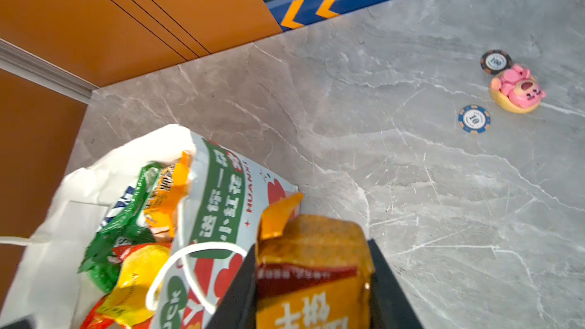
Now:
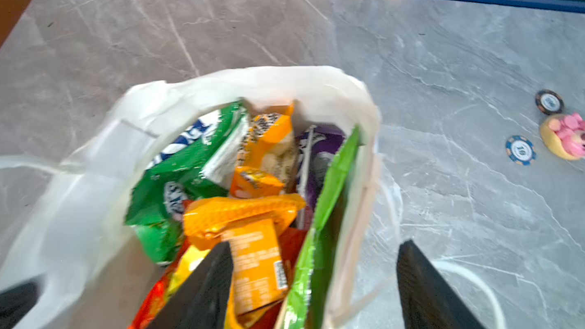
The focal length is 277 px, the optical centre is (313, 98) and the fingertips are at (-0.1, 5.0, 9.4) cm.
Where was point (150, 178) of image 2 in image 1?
[102, 238]
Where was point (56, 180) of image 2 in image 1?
[29, 249]
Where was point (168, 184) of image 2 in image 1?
[119, 238]
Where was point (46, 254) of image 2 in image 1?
[33, 300]
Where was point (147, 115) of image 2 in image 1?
[90, 192]
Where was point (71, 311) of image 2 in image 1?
out of view
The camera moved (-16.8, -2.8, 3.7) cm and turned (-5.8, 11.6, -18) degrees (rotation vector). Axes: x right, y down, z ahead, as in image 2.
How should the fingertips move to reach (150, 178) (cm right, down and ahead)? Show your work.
In image 1: (102, 238)
Lens distortion: small
With the camera's turn undone = (102, 238) rotated by (5.8, -11.6, 18) degrees = (-31, 138)
Shift in x = -31 - 150 = -181 px
Pixels from centre = -31 - 313 = -344 px
Depth = (focal length * move right - pixels from centre * move ahead) / shift = (277 * (-16.8) - (-344) * 3.7) / (-181) = (-4653.6 - (-1272.8)) / (-181) = -3380.8 / (-181) = 18.7 cm
Right of the camera: about -11.0 cm
Down from the camera: about 5.1 cm
Offset = (right, down, depth) - fingertips = (-11.0, 5.1, 18.7) - (-0.1, 5.0, 9.4) = (-10.9, 0.1, 9.3) cm
Between the fingers? no
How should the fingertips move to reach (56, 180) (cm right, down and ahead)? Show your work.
In image 1: (29, 249)
Lens distortion: small
With the camera's turn undone = (29, 249) rotated by (5.8, -11.6, 18) degrees = (-144, 127)
Shift in x = -144 - 56 = -200 px
Pixels from centre = -144 - 313 = -457 px
Depth = (focal length * move right - pixels from centre * move ahead) / shift = (277 * (-16.8) - (-457) * 3.7) / (-200) = (-4653.6 - (-1690.9)) / (-200) = -2962.7 / (-200) = 14.8 cm
Right of the camera: about -13.8 cm
Down from the camera: about 4.1 cm
Offset = (right, down, depth) - fingertips = (-13.8, 4.1, 14.8) - (-0.1, 5.0, 9.4) = (-13.7, -0.9, 5.4) cm
Between the fingers? no
